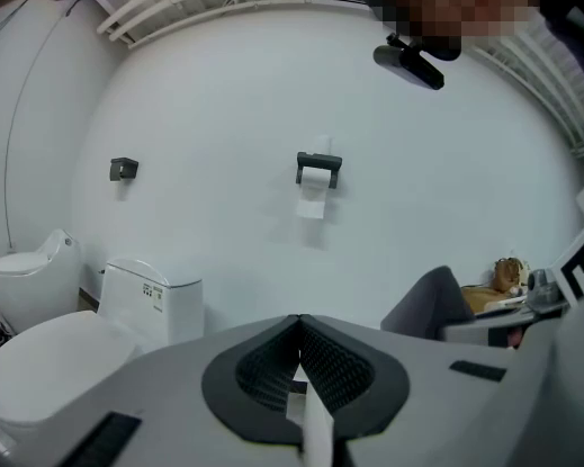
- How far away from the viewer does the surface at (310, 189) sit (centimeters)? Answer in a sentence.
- The z-distance from the camera to the surface at (310, 189) is 63.2 centimeters.
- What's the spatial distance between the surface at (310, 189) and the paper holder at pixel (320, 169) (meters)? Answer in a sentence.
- Between the surface at (310, 189) and the paper holder at pixel (320, 169), the distance is 0.090 meters.
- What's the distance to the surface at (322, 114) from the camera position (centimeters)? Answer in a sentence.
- From the viewpoint of this photo, the surface at (322, 114) is 66.5 centimeters away.
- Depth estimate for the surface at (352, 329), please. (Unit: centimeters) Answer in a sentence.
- In camera coordinates, the surface at (352, 329) has a depth of 8.5 centimeters.
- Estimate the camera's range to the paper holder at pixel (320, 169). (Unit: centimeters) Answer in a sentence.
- From where the picture was taken, the paper holder at pixel (320, 169) is about 57.2 centimeters away.
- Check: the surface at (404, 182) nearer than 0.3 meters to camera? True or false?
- False
